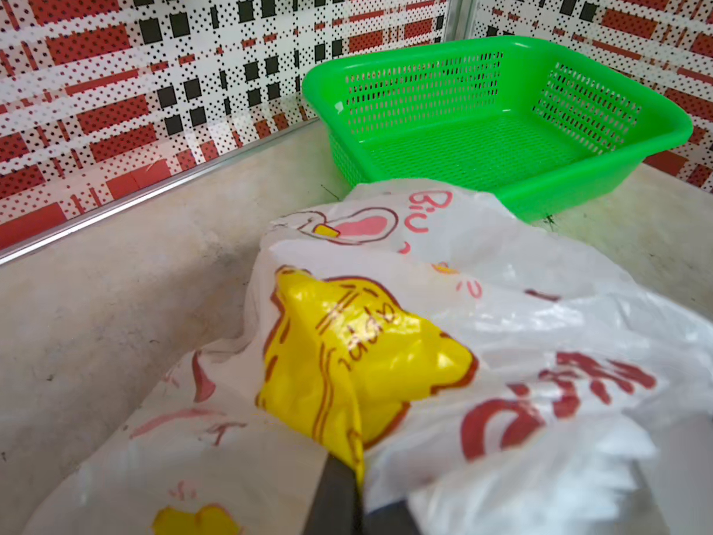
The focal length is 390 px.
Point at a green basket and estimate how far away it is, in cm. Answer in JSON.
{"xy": [506, 116], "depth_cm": 58.4}
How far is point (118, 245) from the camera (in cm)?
37.4
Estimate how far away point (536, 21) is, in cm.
62.6
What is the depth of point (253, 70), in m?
0.503
